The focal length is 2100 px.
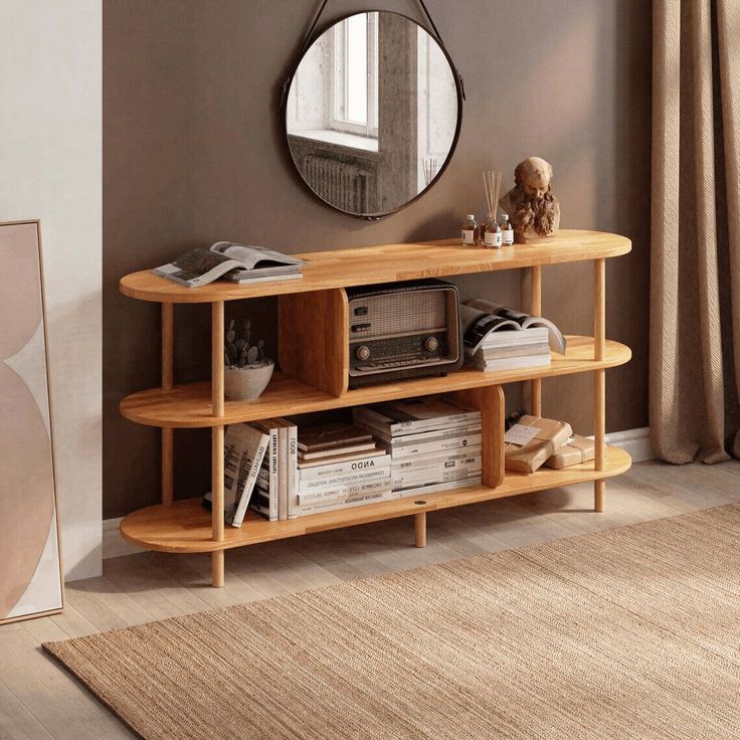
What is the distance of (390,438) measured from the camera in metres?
5.66

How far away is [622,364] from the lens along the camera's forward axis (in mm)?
6602

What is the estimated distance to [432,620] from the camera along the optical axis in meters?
4.96

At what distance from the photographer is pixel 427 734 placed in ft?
13.5

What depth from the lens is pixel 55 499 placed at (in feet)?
16.6

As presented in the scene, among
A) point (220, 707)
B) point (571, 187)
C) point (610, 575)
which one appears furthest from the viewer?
point (571, 187)

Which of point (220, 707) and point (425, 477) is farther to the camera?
point (425, 477)

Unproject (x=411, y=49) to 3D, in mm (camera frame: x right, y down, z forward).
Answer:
(115, -884, 5792)

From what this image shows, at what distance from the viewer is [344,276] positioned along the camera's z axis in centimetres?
522

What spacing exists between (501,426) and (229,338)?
0.86m

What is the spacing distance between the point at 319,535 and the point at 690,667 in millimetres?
1549

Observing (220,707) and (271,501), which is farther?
(271,501)

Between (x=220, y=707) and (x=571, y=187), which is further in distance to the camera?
(x=571, y=187)

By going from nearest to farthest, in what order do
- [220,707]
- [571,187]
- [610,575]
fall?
[220,707] < [610,575] < [571,187]

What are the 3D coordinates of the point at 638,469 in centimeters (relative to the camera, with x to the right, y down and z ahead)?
(87, 32, 681)

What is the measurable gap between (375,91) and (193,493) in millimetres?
1210

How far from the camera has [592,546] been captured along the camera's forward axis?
5705mm

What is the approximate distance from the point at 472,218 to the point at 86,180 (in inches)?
47.8

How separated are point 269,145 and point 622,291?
5.30 feet

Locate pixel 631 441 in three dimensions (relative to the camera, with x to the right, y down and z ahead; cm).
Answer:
(86, 24, 692)

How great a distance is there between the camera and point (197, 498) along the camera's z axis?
5748 mm

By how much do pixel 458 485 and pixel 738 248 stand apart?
1.37m

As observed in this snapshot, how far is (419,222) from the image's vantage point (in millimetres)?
6036
